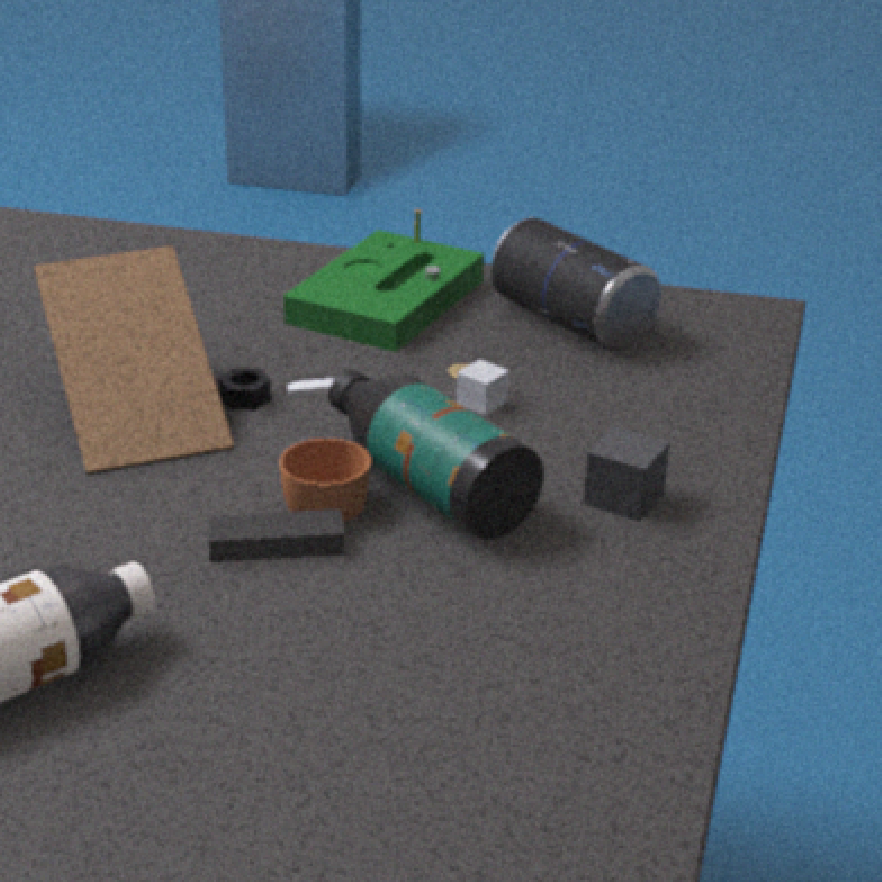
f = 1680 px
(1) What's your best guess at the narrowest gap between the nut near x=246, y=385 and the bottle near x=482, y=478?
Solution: 0.06 meters
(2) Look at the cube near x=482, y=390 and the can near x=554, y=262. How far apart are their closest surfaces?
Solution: 0.09 meters
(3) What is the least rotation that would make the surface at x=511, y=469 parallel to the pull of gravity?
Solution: 0°
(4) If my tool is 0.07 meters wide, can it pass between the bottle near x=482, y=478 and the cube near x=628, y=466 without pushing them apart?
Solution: no
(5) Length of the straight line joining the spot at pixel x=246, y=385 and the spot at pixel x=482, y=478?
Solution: 0.23 meters
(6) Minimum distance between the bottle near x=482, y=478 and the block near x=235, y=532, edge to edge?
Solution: 0.05 meters
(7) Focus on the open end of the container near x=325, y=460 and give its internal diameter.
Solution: 0.05 meters
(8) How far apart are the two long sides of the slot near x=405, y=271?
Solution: 0.02 meters
